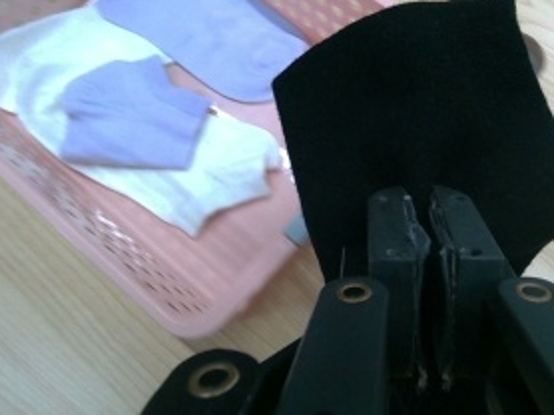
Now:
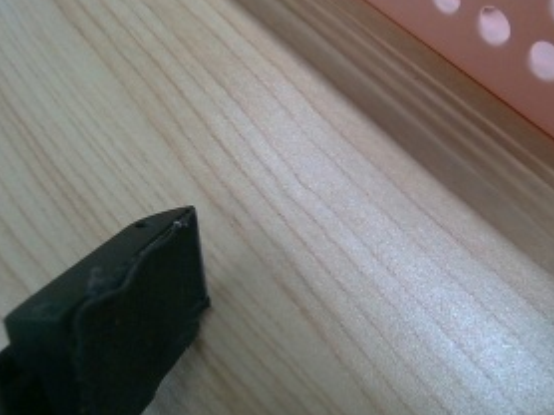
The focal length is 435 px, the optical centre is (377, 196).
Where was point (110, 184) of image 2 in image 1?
[33, 351]
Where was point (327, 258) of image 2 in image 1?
[125, 370]
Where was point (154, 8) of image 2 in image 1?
[37, 253]
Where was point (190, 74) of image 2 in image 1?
[60, 290]
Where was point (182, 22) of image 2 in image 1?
[52, 260]
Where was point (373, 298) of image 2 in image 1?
[142, 383]
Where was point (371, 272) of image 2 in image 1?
[142, 373]
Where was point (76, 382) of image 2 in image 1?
on the gripper
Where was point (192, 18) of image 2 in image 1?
[56, 257]
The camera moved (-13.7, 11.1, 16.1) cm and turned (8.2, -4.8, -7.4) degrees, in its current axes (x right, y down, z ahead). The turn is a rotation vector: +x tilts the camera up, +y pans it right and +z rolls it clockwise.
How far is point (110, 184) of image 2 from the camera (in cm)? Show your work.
Match in image 1: (33, 351)
Lens distortion: small
Corrected for the turn = (33, 351) rotated by (-8.2, 4.8, 7.4) degrees = (52, 368)
Parallax in y = 368 - 184 = 184 px
Pixels from centre = 368 - 196 = 172 px
Depth = (focal length * move down - pixels from centre * move ahead) / parallax = (435 * 11.1 - 172 * 16.1) / 184 = (4828.5 - 2769.2) / 184 = 2059.3 / 184 = 11.2 cm
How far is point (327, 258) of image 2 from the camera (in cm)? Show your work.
Match in image 1: (125, 370)
Lens distortion: small
Corrected for the turn = (125, 370) rotated by (-8.2, 4.8, 7.4) degrees = (133, 403)
Parallax in x = 133 - 327 = -194 px
Pixels from centre = 133 - 377 = -244 px
Depth = (focal length * move right - pixels from centre * move ahead) / parallax = (435 * (-13.7) - (-244) * 16.1) / (-194) = (-5959.5 - (-3928.4)) / (-194) = -2031.1 / (-194) = 10.5 cm
